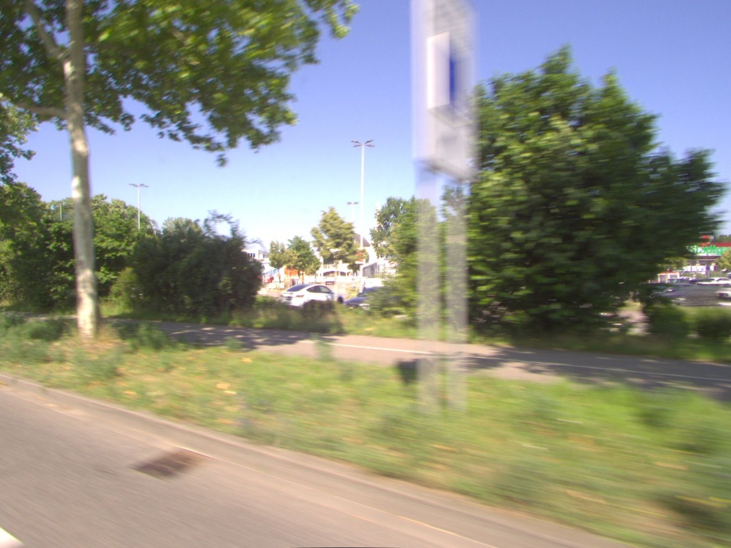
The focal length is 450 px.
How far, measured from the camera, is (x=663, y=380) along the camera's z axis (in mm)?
6879

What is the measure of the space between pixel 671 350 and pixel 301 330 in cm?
916

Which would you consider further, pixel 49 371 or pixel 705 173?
pixel 705 173

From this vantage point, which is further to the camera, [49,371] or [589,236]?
[589,236]

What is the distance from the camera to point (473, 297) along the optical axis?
11292mm

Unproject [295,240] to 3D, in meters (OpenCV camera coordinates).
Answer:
(-11.21, -5.12, 71.06)

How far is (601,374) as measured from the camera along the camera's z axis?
722 centimetres

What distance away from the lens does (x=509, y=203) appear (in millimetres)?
10768

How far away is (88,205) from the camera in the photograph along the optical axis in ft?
29.9

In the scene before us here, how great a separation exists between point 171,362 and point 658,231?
10.0 metres

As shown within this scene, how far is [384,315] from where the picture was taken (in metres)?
14.2

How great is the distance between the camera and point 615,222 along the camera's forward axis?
9683 mm

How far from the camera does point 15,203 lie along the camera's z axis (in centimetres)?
2152

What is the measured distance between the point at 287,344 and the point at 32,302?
2421cm

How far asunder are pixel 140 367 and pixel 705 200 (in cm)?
1118

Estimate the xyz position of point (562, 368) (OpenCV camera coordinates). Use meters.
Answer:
(3.31, 1.54, 7.72)

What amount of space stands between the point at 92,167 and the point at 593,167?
1064 cm

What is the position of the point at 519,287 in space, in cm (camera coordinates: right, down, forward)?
(357, 32, 1064)

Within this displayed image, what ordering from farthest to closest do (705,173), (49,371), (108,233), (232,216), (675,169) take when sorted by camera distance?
(108,233) > (232,216) > (705,173) > (675,169) > (49,371)

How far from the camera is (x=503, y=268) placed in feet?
36.6

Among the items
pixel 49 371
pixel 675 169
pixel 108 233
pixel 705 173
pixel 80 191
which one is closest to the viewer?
pixel 49 371

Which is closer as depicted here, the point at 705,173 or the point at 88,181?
the point at 88,181

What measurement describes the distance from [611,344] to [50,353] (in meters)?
11.2
